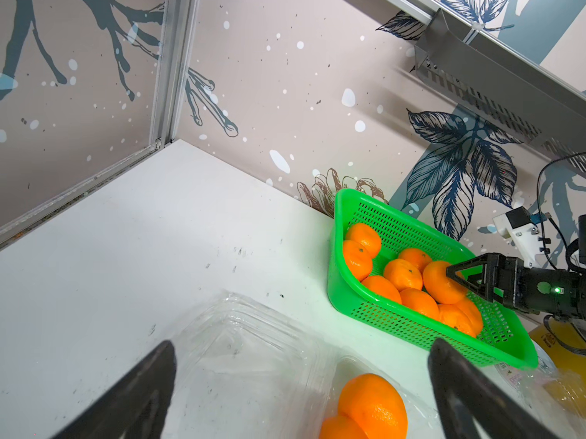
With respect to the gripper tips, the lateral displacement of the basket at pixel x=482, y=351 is 27 cm right.
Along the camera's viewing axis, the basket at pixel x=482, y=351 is 38 cm out.
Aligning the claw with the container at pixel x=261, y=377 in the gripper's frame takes 5 cm left and 23 cm down.
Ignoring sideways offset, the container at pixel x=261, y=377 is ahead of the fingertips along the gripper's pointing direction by 13 cm.
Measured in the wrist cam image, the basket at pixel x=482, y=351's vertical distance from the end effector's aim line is 26 cm down.
